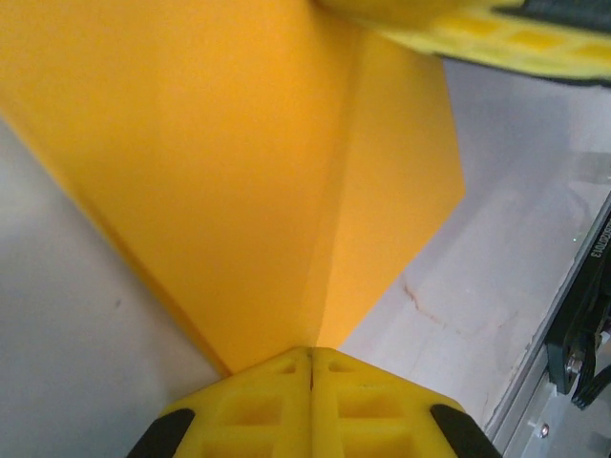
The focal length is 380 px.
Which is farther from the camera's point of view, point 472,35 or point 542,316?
point 542,316

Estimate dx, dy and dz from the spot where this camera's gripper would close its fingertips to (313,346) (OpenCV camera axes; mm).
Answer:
(0, -5, 2)

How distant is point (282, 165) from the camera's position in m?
0.077

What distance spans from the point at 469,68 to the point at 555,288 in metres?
0.176

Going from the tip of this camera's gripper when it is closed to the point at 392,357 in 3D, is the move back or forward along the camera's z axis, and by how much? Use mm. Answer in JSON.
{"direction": "forward", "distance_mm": 28}

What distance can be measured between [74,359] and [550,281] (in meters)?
0.243

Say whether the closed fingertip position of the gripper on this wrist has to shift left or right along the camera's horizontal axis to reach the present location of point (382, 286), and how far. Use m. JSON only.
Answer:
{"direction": "right", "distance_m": 0.021}

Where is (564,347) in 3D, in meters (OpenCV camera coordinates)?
(0.168, 0.078, 0.241)

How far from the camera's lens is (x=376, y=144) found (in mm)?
96

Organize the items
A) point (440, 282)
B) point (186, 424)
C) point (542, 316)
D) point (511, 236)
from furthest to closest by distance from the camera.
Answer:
point (542, 316) > point (511, 236) > point (440, 282) > point (186, 424)

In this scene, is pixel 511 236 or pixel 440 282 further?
pixel 511 236

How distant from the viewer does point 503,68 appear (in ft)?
0.266

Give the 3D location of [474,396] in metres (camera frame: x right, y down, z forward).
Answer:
(0.080, 0.080, 0.176)

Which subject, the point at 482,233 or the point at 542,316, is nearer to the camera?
the point at 482,233

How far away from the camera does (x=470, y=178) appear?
0.133 meters

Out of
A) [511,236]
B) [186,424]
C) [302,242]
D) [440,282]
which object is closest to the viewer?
[186,424]

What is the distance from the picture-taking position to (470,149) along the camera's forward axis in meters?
0.129

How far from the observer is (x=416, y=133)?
10.7cm

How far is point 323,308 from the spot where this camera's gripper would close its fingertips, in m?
0.015

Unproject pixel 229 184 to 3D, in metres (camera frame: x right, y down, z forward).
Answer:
(-0.014, -0.008, 0.071)

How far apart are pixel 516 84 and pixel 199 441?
15.8 centimetres

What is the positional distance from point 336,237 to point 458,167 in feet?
0.194

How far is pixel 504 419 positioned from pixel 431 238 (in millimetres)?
157

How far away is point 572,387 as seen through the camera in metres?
0.280

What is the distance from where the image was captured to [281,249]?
8.2 cm

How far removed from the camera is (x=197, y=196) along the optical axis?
0.068m
